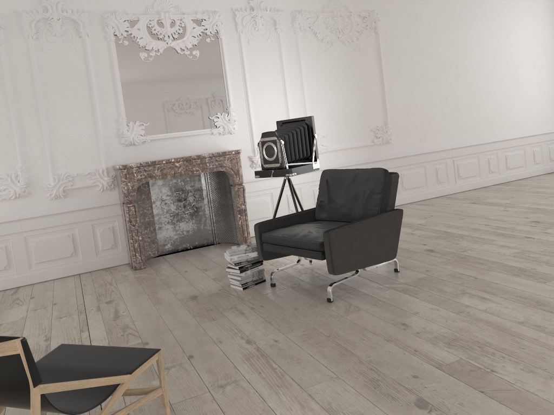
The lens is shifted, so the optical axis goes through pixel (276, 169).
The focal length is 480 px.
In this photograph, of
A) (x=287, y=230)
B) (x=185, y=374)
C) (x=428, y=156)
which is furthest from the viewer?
(x=428, y=156)

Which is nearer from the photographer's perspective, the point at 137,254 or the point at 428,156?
the point at 137,254

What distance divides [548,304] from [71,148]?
5.08 m

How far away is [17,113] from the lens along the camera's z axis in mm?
5458

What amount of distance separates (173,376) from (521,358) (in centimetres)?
199

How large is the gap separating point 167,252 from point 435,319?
396cm

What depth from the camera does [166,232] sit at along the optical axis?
6283 millimetres

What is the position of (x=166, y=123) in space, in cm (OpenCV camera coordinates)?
(-142, -59, 616)

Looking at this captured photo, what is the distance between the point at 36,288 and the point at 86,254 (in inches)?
26.0

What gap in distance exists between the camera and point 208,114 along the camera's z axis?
638 cm

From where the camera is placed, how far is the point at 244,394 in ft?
8.48

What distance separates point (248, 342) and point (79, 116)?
3772mm

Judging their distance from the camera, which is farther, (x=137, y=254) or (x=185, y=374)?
(x=137, y=254)

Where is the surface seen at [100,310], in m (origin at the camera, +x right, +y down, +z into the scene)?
(-1.59, 1.27, 4.30)

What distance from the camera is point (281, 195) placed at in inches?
203

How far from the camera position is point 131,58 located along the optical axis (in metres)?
5.97

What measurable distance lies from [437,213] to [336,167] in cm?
157

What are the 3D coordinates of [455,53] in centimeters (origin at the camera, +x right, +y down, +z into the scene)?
(304, -198, 814)

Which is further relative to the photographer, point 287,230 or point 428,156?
point 428,156

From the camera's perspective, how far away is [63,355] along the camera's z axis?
2399 millimetres

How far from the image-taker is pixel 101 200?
19.2 feet

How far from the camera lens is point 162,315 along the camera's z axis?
13.0 feet

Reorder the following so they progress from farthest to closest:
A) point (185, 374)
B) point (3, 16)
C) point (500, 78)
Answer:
point (500, 78)
point (3, 16)
point (185, 374)
